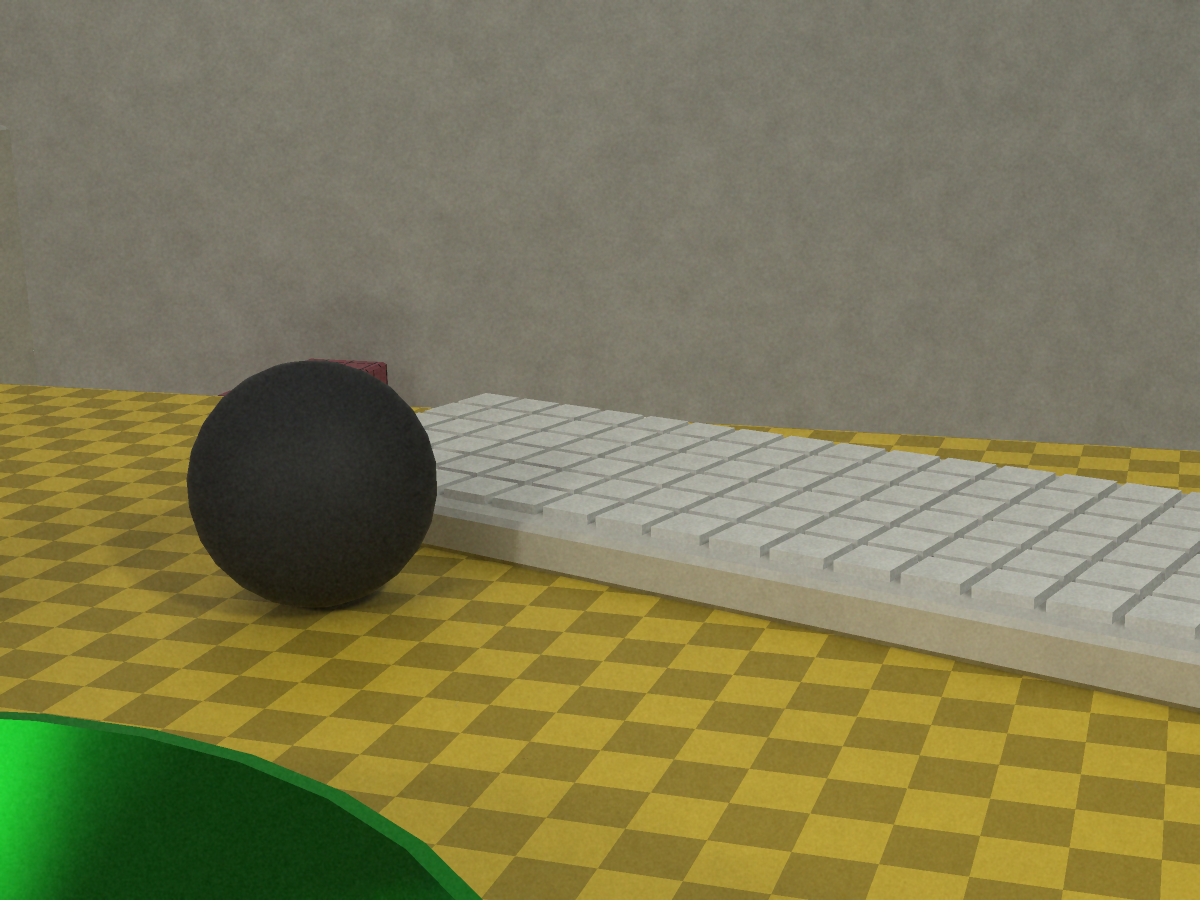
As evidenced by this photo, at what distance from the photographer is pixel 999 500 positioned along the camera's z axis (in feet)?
1.586

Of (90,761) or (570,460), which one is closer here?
(90,761)

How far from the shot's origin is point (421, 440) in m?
0.446

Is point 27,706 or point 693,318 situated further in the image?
point 693,318

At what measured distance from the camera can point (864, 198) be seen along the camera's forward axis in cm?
253.1

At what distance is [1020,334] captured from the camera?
8.501ft

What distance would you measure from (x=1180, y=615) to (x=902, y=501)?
10.9 centimetres

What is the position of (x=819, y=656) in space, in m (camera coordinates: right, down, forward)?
(0.054, 0.051, 0.413)

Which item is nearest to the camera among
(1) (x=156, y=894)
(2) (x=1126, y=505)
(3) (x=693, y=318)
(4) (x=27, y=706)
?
(1) (x=156, y=894)

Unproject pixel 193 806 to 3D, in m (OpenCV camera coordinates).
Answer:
(-0.062, 0.054, 0.256)

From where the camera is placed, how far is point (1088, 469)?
22.66 inches

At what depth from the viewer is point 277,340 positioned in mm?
2554

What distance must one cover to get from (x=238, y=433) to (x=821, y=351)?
220.8cm

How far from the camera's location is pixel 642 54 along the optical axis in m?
2.468

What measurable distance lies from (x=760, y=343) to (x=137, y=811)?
7.717 ft

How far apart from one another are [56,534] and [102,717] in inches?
6.21

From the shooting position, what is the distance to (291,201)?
8.211 ft

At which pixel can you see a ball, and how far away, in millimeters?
[312,484], 421 millimeters
